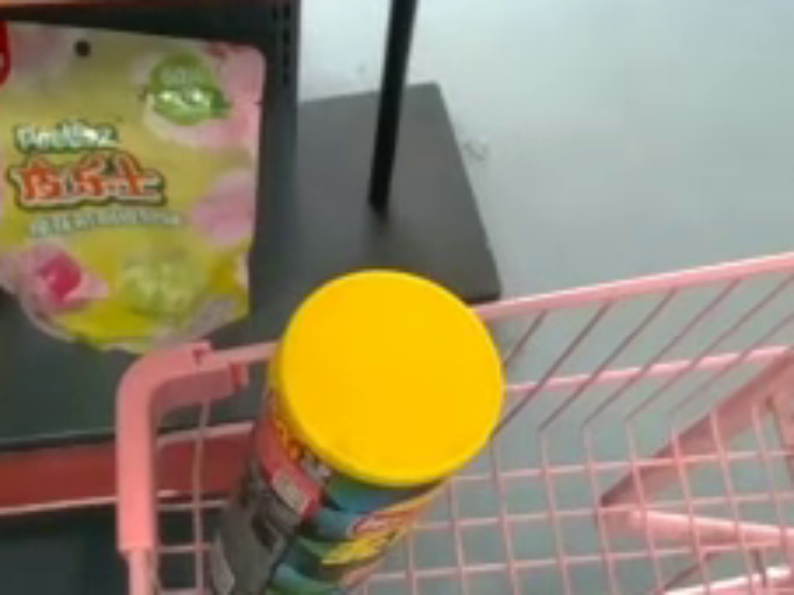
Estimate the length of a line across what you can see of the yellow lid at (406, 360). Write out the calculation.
Physical size ≈ 6.1 cm
Edges: (315, 452), (461, 306)
Size in the image = √((461 − 315)² + (452 − 306)²) = 206 px
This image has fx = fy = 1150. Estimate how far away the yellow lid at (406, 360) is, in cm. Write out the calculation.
Distance from the camera = focal length × physical size / size in the image = 1150 × 6.1 / 206 = 34.1 cm
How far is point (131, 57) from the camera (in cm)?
51.9
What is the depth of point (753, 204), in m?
1.396
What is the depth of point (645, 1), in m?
1.490
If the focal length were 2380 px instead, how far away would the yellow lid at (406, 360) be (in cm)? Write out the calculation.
Distance from the camera = focal length × physical size / size in the image = 2380 × 6.1 / 206 = 70.5 cm
